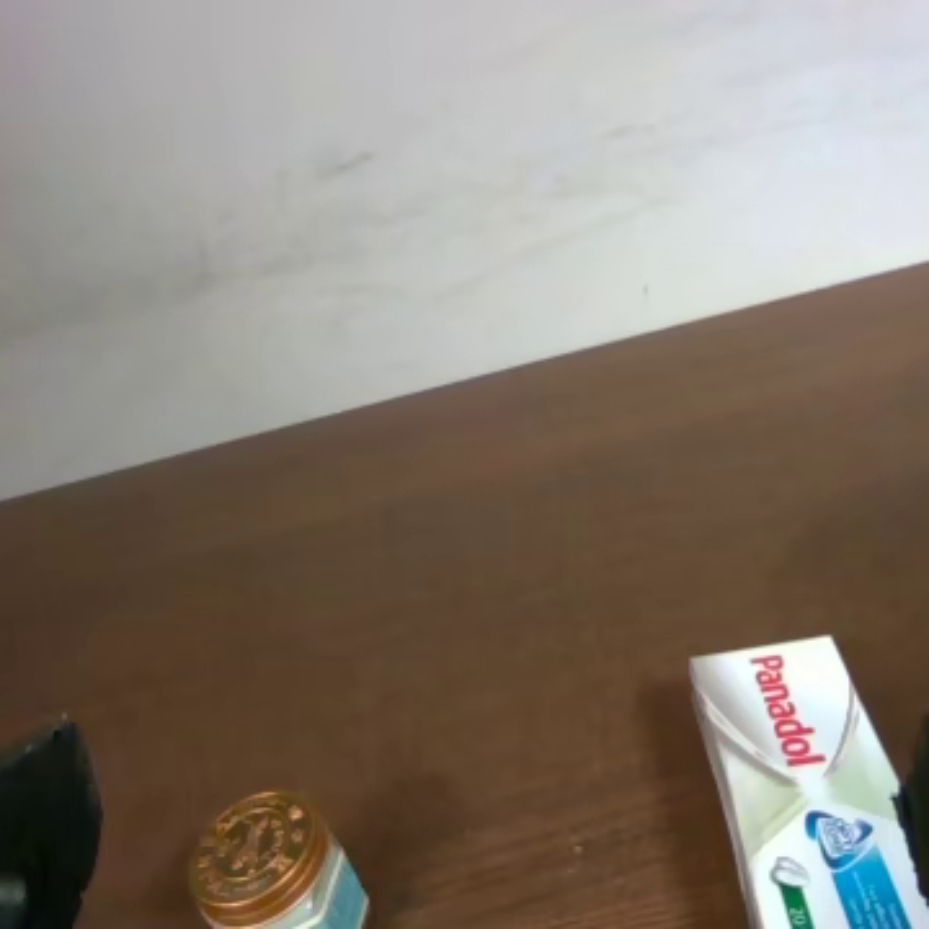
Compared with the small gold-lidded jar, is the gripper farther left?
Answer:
No
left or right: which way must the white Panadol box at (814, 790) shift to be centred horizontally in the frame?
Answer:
left
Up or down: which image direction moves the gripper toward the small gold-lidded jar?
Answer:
down
